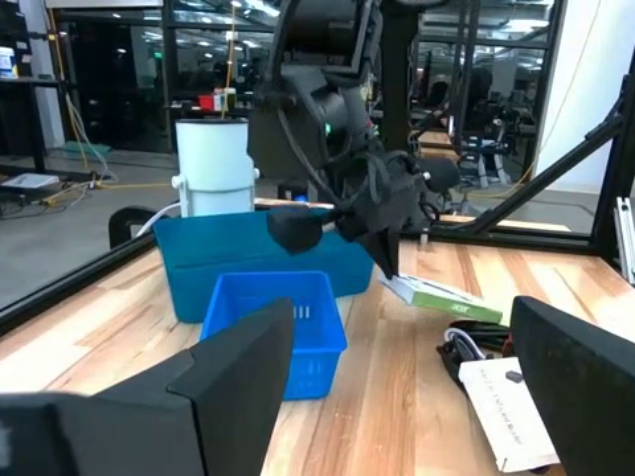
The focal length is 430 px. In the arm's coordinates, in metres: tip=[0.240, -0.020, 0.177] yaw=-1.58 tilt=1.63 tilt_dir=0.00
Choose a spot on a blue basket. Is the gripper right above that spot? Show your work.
Blue basket: pixel (246, 291)
Going straight down, the gripper lands: below the image
Gap right in the image ≈ -0.128 m
Gap up in the image ≈ 0.320 m
Image right, in the arm's axes = (cos(yaw), sin(yaw)) = (cos(-1.58), sin(-1.58)) = (-0.009, -1.000)
Image up, in the arm's axes = (-sin(yaw), cos(yaw)) = (1.000, -0.009)
Move = gap right × image right + gap up × image up = -0.128 × (-0.009, -1.000) + 0.320 × (1.000, -0.009) = (0.321, 0.125) m
New position = tip + move = (0.240, -0.020) + (0.321, 0.125) = (0.561, 0.105) m
Distance to move = √(0.321² + 0.125²) = 0.344 m
Lined up (within 0.02 m)? 0.344 ≥ 0.02, so no
